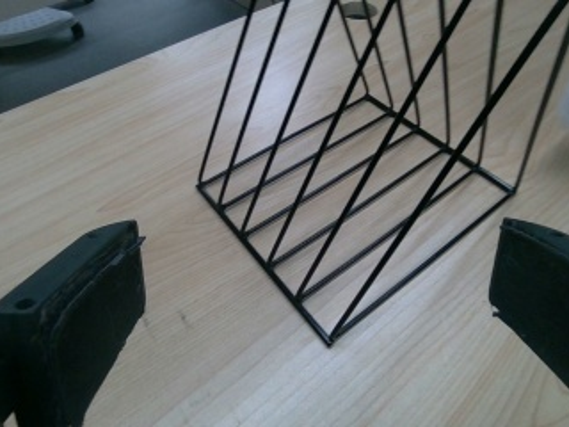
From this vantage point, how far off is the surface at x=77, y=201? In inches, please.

12.0 inches.

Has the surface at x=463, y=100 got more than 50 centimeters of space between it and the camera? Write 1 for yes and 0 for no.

0

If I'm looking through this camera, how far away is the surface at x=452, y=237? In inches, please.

10.9 inches.

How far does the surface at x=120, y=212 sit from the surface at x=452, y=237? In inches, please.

9.8 inches.

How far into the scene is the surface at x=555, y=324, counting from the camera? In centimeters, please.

7.8 centimeters.

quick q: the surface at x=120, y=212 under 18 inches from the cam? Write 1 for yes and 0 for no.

1

